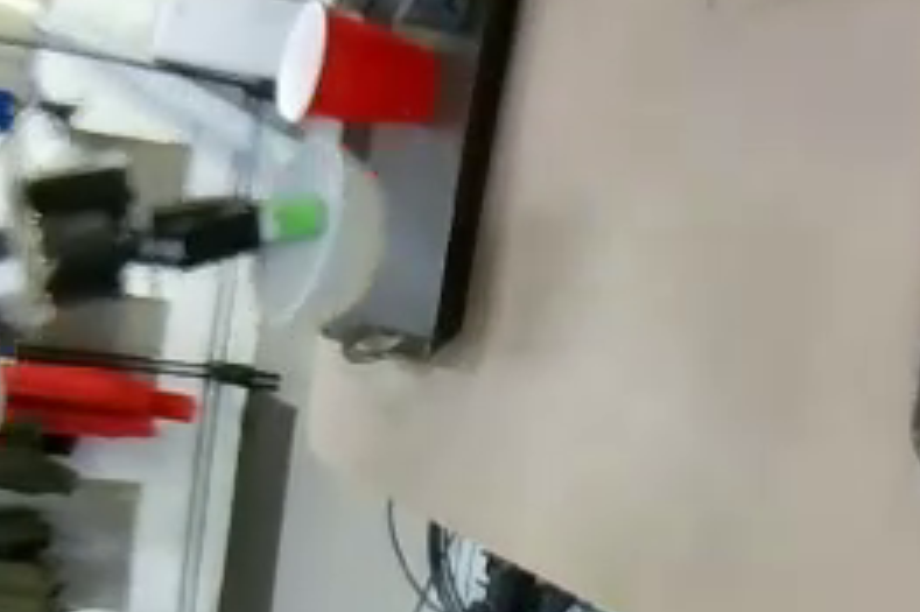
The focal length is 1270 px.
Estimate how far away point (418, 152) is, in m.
1.022
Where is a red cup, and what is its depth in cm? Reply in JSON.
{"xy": [355, 71], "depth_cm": 95.6}
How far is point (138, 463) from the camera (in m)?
4.232
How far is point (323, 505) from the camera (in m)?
3.989
